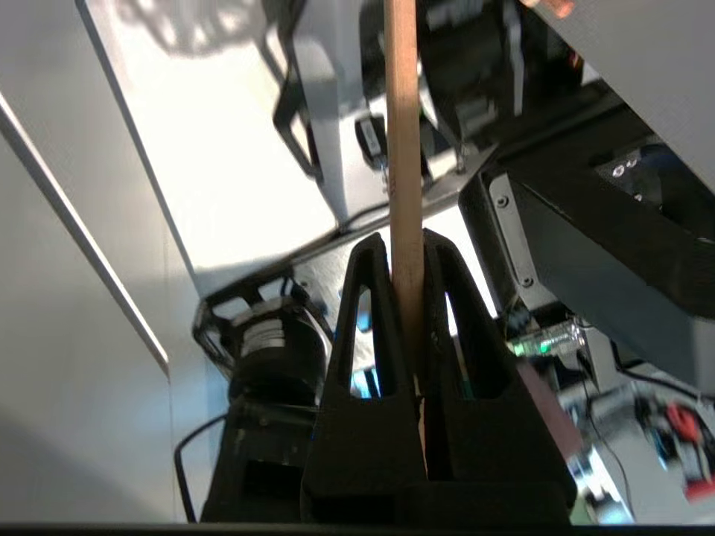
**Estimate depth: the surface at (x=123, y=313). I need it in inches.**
The depth is 23.3 inches.

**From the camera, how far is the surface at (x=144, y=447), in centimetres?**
It's roughly 55.6 centimetres from the lens.

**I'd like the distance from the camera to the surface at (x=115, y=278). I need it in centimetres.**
58.7 centimetres from the camera.

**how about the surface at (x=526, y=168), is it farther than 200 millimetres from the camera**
yes

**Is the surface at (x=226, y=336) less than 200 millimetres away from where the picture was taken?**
no

